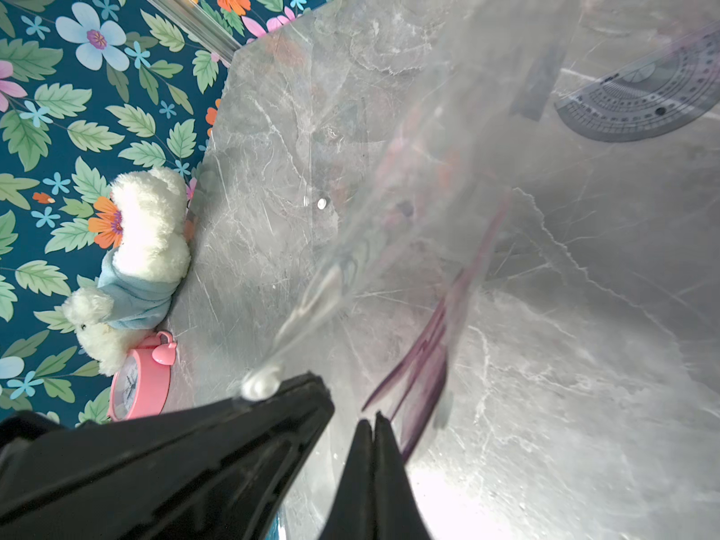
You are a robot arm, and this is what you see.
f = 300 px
Seen from the camera, the surface at x=292, y=87 lies at a depth of 45.4 centimetres.
Of the surface at x=641, y=315 and the surface at x=361, y=189, the one with the larger depth is the surface at x=361, y=189.
The surface at x=622, y=183 appears at a camera distance of 19.6 centimetres.
In this image, the depth of the surface at x=676, y=472 is roughly 15.9 centimetres.
